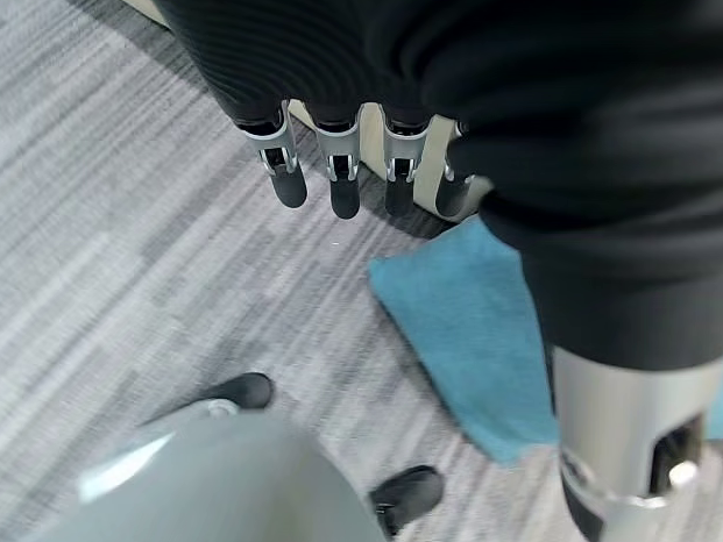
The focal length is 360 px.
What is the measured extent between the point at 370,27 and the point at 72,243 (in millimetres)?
655

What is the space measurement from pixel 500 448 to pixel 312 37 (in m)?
0.574

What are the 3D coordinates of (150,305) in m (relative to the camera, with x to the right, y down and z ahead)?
(-0.311, 0.052, 0.542)

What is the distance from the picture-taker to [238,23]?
7.2cm

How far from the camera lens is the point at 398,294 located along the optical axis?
20.61 inches

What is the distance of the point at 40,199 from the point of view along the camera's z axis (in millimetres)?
568

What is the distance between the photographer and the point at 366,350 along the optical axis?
0.563 metres

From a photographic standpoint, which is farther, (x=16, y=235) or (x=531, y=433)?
(x=16, y=235)

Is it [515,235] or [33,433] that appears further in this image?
[33,433]

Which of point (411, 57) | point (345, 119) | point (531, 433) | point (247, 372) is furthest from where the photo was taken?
point (247, 372)

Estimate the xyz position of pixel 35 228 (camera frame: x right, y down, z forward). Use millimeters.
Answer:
(-486, -63, 554)

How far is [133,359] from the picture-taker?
20.31 inches

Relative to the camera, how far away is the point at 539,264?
68 mm

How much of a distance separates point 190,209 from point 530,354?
53.3 cm

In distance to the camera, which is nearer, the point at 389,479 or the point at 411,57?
the point at 411,57

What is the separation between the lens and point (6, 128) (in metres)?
0.595

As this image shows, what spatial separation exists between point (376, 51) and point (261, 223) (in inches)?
22.12

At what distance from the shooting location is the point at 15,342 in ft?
1.650

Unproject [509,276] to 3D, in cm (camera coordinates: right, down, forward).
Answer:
(14.9, 0.6, 36.6)

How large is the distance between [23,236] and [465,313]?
643 mm

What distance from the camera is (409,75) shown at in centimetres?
6.6

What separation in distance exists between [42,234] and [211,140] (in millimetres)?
289

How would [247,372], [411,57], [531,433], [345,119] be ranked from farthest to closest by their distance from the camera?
[247,372], [531,433], [345,119], [411,57]
